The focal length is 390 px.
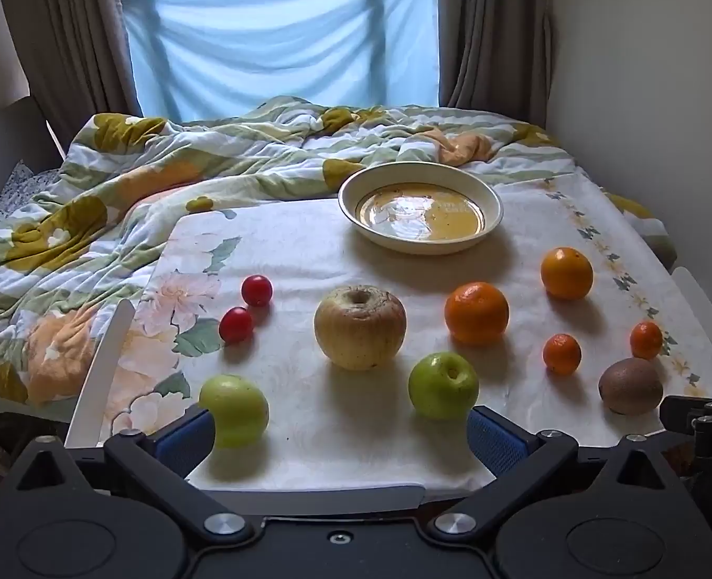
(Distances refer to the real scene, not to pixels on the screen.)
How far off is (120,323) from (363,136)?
95.7cm

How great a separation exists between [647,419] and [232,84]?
1.69 metres

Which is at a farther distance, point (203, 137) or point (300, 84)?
point (300, 84)

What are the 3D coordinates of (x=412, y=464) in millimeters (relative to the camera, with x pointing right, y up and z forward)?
(40, -120, 251)

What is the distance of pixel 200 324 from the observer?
355mm

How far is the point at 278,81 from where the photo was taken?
1434 millimetres

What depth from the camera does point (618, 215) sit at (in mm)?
468

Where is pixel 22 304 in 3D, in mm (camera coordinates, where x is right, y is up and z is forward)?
(-739, -15, 635)

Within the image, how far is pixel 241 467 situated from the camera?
250 millimetres

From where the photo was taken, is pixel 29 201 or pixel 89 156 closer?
pixel 29 201

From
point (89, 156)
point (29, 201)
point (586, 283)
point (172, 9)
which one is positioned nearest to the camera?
point (586, 283)

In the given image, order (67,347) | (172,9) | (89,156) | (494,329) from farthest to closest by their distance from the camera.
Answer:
(172,9), (89,156), (67,347), (494,329)

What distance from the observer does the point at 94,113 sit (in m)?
1.18

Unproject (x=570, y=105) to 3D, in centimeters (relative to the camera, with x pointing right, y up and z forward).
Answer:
(77.3, 67.9, 114.9)

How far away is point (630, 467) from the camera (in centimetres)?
7.0

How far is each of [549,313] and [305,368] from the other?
239 mm

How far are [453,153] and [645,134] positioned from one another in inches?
23.00

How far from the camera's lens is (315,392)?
0.30 meters

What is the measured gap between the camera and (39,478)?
0.06 m

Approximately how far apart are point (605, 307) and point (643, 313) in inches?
2.11

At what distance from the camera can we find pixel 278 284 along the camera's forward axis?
391 millimetres

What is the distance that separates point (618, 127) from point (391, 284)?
42.07 inches

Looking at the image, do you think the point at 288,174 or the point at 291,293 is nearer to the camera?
the point at 291,293
